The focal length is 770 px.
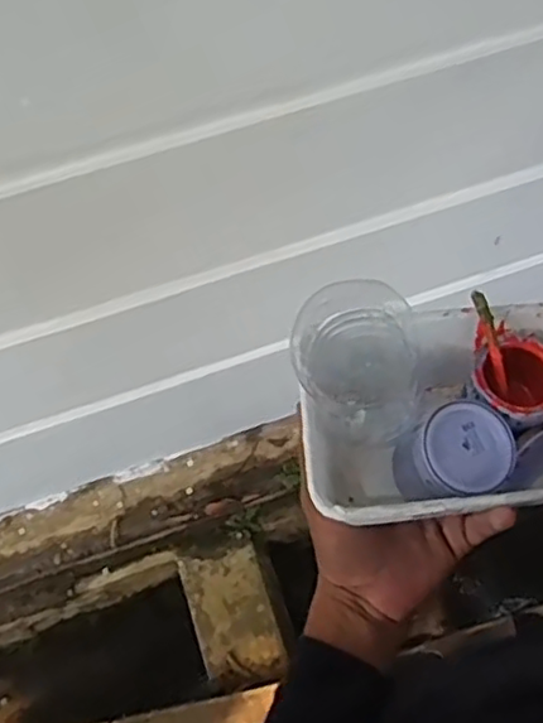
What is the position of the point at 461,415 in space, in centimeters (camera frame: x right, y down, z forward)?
(11.2, 3.2, 44.4)

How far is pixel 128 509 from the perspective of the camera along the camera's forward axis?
1618mm

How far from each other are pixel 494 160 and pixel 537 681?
100.6 centimetres

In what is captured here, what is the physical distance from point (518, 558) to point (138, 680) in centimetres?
101.6

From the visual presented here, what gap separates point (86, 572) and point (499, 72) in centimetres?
120.1

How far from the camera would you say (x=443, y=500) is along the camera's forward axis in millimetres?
408

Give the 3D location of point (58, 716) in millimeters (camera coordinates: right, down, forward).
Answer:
(-488, 828, 1890)

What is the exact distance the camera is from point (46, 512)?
5.380 feet

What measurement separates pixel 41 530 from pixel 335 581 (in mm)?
1254

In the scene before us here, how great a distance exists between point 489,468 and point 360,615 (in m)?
0.129

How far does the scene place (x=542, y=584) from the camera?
6.665 ft

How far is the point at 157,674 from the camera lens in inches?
68.96

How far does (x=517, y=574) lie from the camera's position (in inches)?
80.99

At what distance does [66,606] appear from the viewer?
1.652 m

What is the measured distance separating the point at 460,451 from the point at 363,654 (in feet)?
0.470

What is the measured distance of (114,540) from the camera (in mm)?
1603

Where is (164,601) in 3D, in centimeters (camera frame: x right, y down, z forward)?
(-22.9, 53.0, 175.8)

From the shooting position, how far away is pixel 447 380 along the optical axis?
516 millimetres
